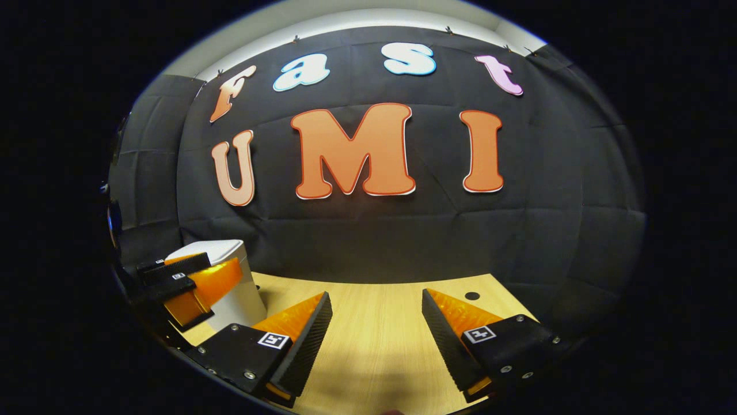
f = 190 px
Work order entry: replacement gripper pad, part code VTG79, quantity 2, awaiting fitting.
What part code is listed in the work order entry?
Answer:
VTG79
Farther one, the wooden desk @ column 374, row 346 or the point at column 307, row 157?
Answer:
the point at column 307, row 157
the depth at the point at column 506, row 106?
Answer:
347mm
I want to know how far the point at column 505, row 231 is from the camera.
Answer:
458mm
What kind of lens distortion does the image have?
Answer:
Strong fisheye distortion with dark corners
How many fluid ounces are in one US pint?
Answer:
16 fluid ounces
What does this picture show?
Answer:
It shows a gripper's view of a mostly bare wooden table in front of a black curtain decorated with big colourful letters.
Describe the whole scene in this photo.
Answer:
A fisheye view looks over a light wooden table toward a black cloth backdrop with large cut-out letters spelling "Fast UMI". Black and orange gripper fingers with small square markers reach in from the bottom, and more black and orange parts show at the left. A white bin-like container stands behind them on the left.
